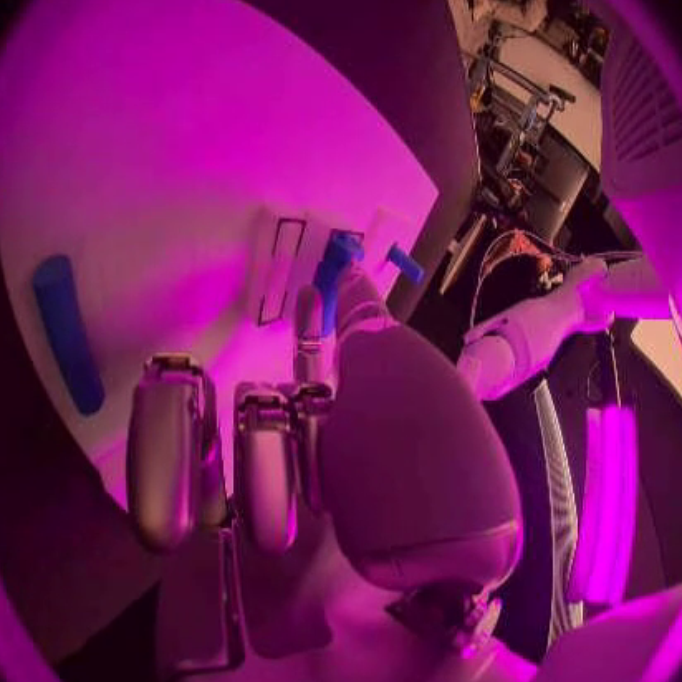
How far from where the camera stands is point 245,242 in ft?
0.34

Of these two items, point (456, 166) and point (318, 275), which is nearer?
point (318, 275)

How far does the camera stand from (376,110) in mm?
117

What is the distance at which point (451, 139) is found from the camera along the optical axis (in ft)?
0.73

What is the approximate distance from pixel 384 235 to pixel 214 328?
17.7 centimetres

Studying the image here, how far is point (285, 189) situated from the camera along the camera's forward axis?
10.6cm

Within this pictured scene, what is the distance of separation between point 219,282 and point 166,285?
2.8 centimetres

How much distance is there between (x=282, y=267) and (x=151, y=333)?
0.07 m

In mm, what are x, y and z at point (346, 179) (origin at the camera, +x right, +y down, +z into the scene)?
(4, -87, 136)

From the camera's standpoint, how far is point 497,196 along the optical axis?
1.597 feet

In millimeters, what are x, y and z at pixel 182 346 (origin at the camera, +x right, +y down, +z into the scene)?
(-84, 1, 101)

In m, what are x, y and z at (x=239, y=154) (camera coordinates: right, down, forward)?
(-0.043, -0.063, 0.077)

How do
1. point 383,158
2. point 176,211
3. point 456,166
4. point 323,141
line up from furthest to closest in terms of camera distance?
1. point 456,166
2. point 383,158
3. point 323,141
4. point 176,211

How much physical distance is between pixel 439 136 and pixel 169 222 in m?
0.26

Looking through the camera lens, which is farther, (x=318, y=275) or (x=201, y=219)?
(x=318, y=275)

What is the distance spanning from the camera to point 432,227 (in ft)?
1.18

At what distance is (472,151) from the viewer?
1.031 feet

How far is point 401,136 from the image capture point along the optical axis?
0.15m

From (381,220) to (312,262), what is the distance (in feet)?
0.33

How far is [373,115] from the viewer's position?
0.387 feet

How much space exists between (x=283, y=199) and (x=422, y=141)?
16.4cm

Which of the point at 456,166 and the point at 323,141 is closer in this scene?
the point at 323,141

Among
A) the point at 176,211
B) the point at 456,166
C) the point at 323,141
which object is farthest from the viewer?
the point at 456,166
